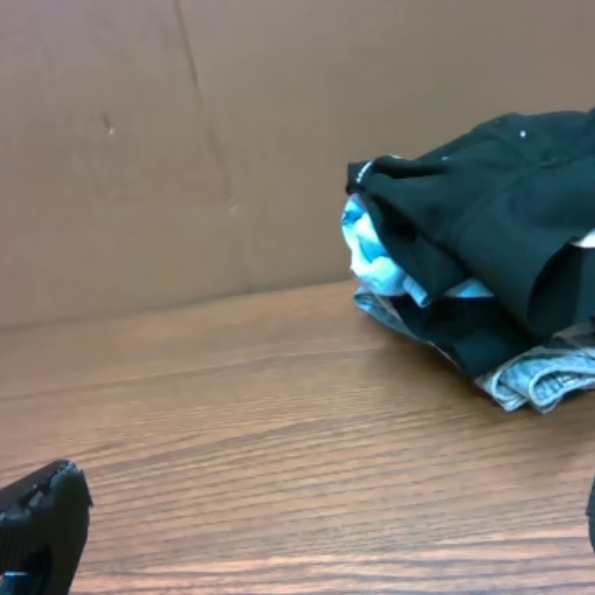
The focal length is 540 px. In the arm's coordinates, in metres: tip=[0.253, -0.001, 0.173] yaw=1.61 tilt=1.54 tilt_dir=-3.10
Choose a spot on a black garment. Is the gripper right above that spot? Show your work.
Black garment: pixel (480, 207)
Spot straight below the gripper: below the image
Gap right in the image ≈ 0.081 m
Gap up in the image ≈ 0.249 m
Image right, in the arm's axes = (cos(yaw), sin(yaw)) = (cos(1.61), sin(1.61)) = (-0.039, 0.999)
Image up, in the arm's axes = (-sin(yaw), cos(yaw)) = (-0.999, -0.039)
Move = gap right × image right + gap up × image up = 0.081 × (-0.039, 0.999) + 0.249 × (-0.999, -0.039) = (-0.252, 0.071) m
Target = tip + move = (0.253, -0.001) + (-0.252, 0.071) = (0.001, 0.070) m
Length of the move = √((-0.252)² + 0.071²) = 0.262 m
Lined up (within 0.02 m)? 0.262 ≥ 0.02, so no
